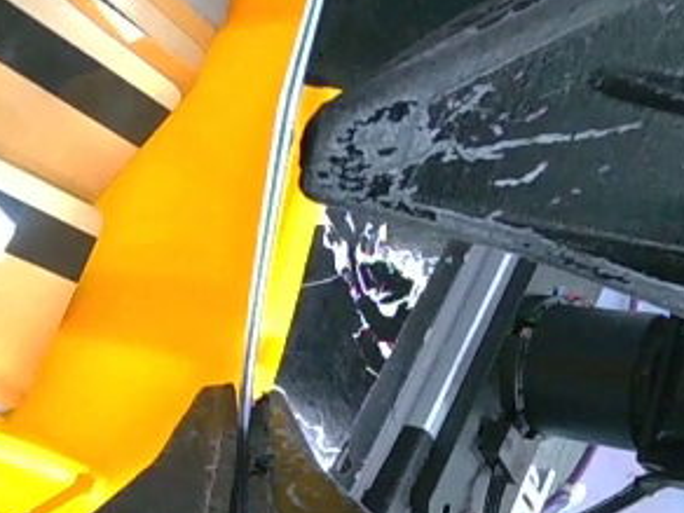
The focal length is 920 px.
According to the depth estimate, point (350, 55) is 14.9 cm from the camera.
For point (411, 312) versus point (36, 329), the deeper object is point (411, 312).
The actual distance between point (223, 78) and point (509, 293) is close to 23.9 cm.
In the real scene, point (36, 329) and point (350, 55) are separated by 11.7 cm, point to point.
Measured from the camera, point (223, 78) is 23.3 cm away.
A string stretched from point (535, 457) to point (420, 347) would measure 11.6 cm.
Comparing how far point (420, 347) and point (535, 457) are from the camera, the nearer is point (420, 347).
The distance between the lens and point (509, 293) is 43.6 cm.
